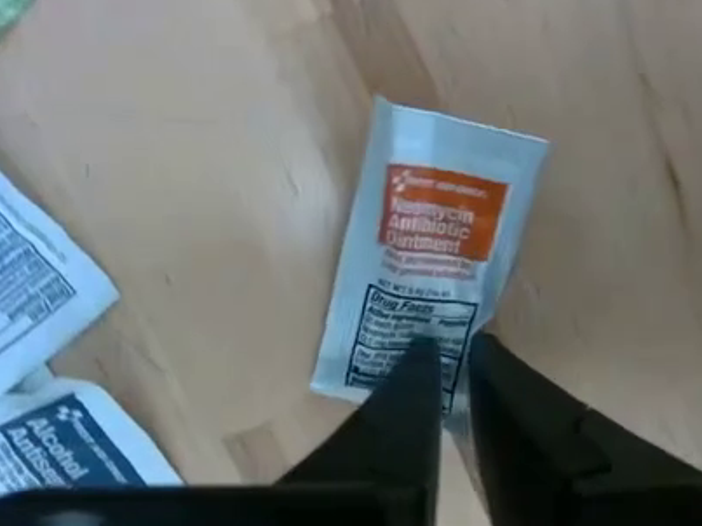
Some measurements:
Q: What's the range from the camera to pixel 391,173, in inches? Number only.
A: 3.3
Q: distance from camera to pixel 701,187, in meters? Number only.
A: 0.085
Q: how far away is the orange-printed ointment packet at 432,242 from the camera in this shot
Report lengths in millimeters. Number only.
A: 87
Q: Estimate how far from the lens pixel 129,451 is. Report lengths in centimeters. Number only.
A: 11.0
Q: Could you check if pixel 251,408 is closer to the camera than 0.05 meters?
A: No.
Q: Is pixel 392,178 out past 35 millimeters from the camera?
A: Yes.
